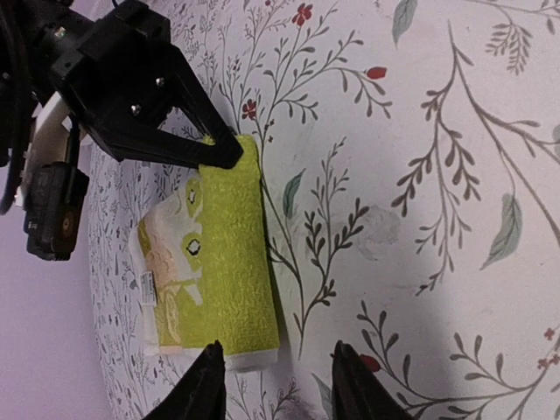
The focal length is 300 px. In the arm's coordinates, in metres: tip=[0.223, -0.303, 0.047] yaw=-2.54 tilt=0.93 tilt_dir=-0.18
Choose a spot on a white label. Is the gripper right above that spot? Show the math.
White label: at (146, 279)
Where the gripper would land: (344, 331)
Gap right in the picture ≈ -0.192 m
Gap up in the picture ≈ 0.010 m
Picture right, in the arm's axes = (cos(yaw), sin(yaw)) = (cos(-2.54), sin(-2.54)) = (-0.824, -0.566)
Picture up, in the arm's axes = (-sin(yaw), cos(yaw)) = (0.566, -0.824)
Move = gap right × picture right + gap up × picture up = -0.192 × (-0.824, -0.566) + 0.010 × (0.566, -0.824) = (0.164, 0.100) m
Goal = tip + move = (0.223, -0.303) + (0.164, 0.100) = (0.387, -0.203) m
Length of the move = √(0.164² + 0.100²) = 0.192 m
Lined up (within 0.02 m)? 0.192 ≥ 0.02, so no
